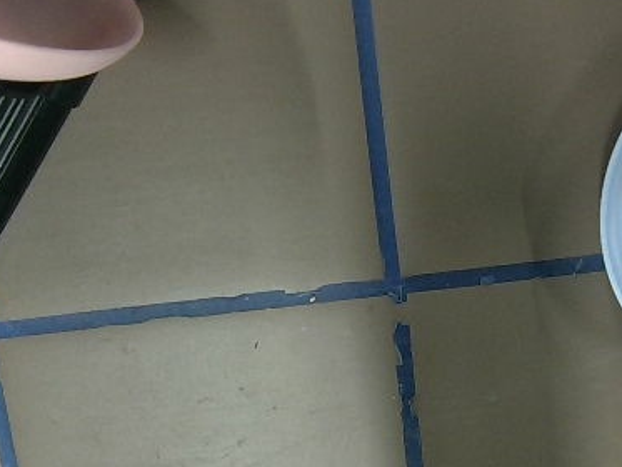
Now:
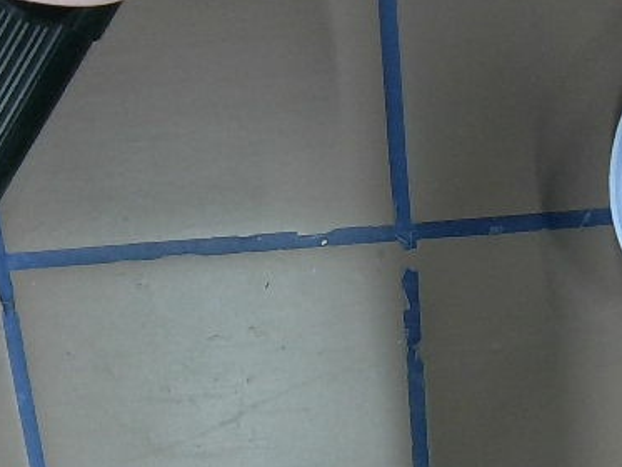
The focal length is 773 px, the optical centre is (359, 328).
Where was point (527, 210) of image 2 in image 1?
[518, 260]
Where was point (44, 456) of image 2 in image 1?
out of view
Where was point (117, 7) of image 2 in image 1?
[93, 77]
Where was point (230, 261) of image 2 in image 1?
[218, 322]
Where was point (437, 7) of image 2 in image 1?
[418, 61]
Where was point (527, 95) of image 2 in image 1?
[513, 145]
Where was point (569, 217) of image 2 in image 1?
[561, 265]
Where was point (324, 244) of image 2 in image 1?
[312, 301]
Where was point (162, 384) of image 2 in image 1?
[151, 450]
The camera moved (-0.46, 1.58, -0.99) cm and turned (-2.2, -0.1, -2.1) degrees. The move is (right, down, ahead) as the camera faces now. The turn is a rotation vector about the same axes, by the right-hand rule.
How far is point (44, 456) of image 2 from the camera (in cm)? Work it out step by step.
Match in image 1: out of view, so can't triangulate
Depth: about 48.5 cm
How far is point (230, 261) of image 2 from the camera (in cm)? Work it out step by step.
Match in image 1: (218, 322)
Lens distortion: small
Without the rotation = (218, 322) rotated by (2.2, 0.1, 2.1) degrees = (220, 287)
Parallax in y = 287 - 261 = 26 px
Pixels from centre = 287 - 328 = -41 px
Depth = (focal length * move down - pixels from centre * move ahead) / parallax = (773 * 1.58 - (-41) * (-0.99)) / 26 = (1221.34 - 40.59) / 26 = 1180.75 / 26 = 45.4 cm
